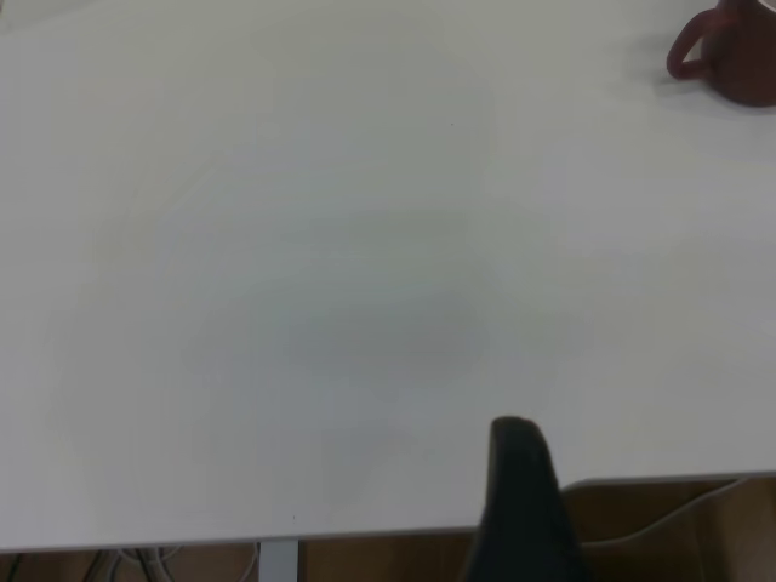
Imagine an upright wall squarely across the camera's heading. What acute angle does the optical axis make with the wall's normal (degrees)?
65 degrees

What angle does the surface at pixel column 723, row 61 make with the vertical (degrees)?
1 degree

